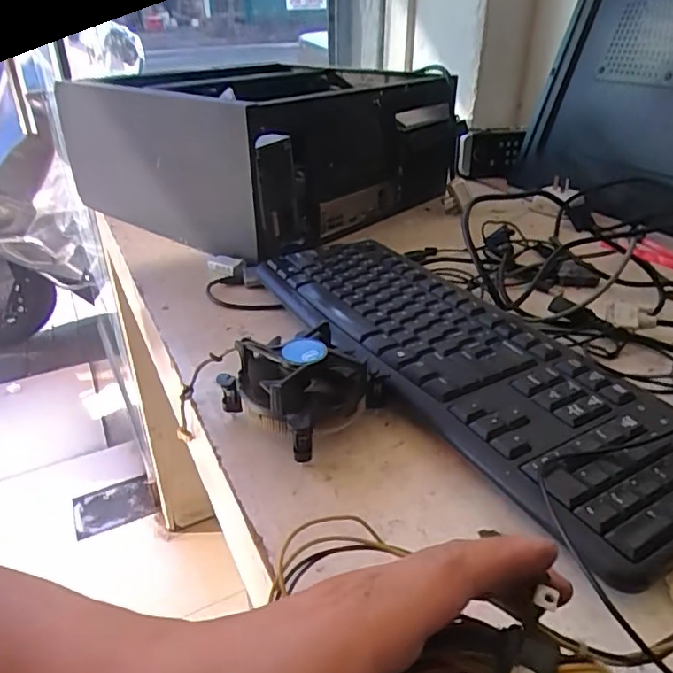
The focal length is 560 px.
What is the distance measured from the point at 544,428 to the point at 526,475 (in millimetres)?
46

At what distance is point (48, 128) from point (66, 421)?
739 millimetres

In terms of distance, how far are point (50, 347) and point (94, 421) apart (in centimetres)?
37.7

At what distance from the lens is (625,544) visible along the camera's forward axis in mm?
270

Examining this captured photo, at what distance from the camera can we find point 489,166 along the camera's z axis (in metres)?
0.865

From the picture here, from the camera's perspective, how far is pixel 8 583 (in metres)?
0.276

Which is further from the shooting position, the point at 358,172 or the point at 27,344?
the point at 27,344

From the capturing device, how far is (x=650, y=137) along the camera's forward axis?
26.61 inches

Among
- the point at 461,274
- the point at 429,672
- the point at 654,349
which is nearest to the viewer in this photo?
the point at 429,672

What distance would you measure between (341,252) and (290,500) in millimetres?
295

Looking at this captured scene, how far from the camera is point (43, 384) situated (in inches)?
61.66

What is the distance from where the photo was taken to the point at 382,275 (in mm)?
524

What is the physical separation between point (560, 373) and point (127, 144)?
0.495 meters

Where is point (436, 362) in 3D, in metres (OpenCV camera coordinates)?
(0.072, 0.019, 0.404)

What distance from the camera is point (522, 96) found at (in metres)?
0.931

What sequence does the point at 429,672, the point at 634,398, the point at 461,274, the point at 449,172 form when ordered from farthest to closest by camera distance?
the point at 449,172 > the point at 461,274 > the point at 634,398 > the point at 429,672

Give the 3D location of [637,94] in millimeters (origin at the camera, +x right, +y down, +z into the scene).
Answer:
(363, -292, 670)

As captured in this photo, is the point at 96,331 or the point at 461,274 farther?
the point at 96,331

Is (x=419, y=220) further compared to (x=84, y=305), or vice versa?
(x=84, y=305)

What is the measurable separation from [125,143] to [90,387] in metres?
1.123

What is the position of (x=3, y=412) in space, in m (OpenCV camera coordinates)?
(-0.887, 0.202, 1.482)

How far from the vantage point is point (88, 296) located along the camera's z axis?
5.254ft

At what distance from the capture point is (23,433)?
143.8 centimetres
